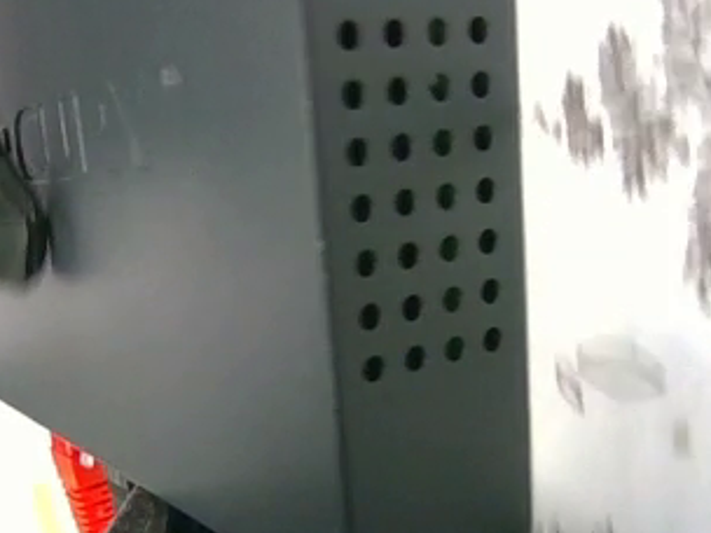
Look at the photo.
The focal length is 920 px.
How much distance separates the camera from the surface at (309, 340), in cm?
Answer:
Looks like 8.4 cm.
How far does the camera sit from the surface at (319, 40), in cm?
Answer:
7.8 cm, roughly.
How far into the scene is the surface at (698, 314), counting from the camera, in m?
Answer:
0.083 m or so.
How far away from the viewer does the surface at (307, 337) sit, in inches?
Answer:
It's roughly 3.3 in from the lens.
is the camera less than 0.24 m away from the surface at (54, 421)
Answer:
Yep.
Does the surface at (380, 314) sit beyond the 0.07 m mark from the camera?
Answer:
Yep.
